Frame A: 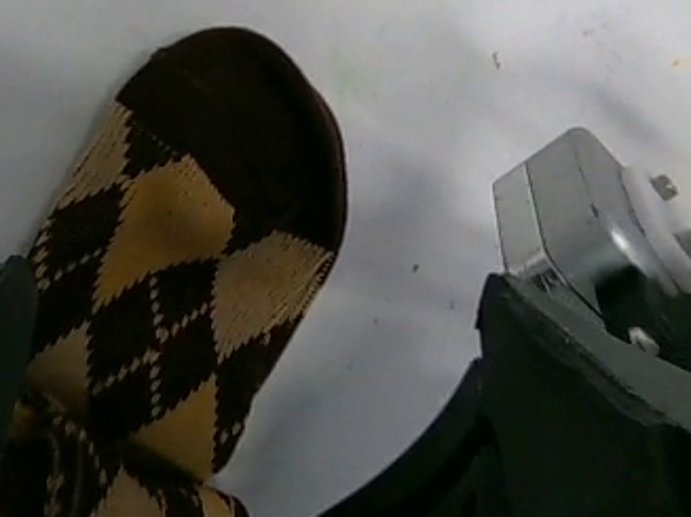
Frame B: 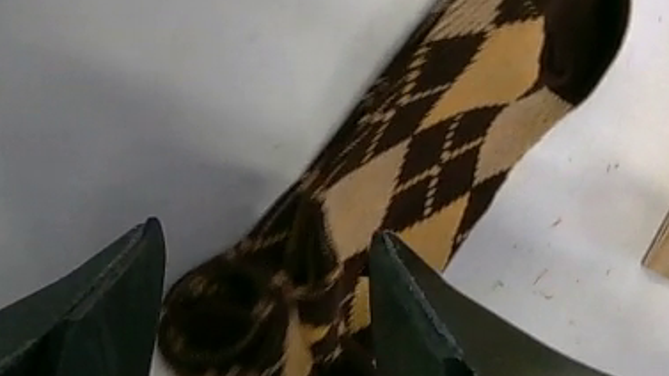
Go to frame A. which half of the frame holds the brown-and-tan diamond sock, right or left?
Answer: left
